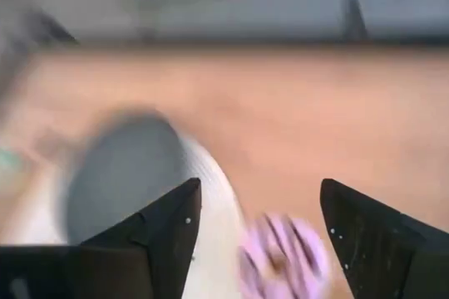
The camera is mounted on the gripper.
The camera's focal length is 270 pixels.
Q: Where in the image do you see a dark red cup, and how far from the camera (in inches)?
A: I can't tell, because I don't see any dark red cup.
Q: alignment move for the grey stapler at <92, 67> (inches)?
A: I can't see the grey stapler here.
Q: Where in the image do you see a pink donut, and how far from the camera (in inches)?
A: <283, 257>, 9.6 in
